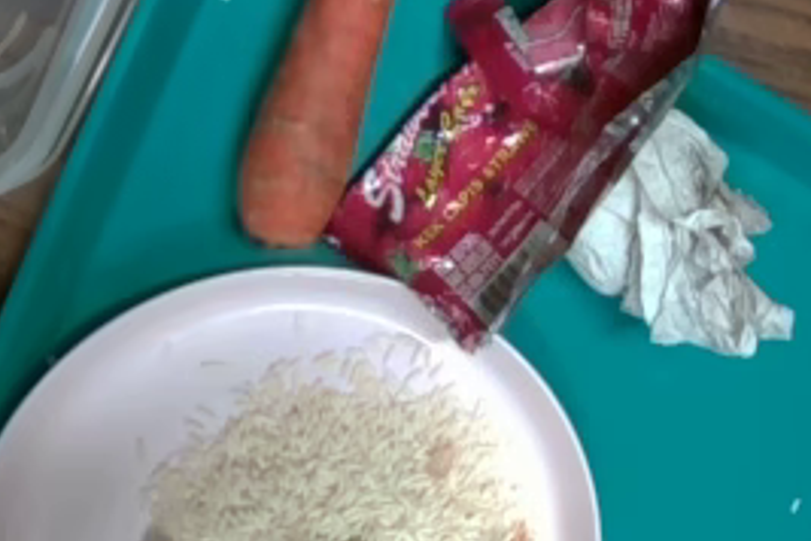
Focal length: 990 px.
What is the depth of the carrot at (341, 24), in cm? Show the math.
Real size ≈ 2.1 cm
Edge pixels: (301, 14), (380, 35)
Apparent size = √((380 - 301)² + (35 - 14)²) = 82 px
Distance from the camera = focal length · real size / apparent size = 990 · 2.1 / 82 = 25.4 cm
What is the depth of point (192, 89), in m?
0.277
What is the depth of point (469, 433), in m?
0.305
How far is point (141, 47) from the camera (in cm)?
26.2
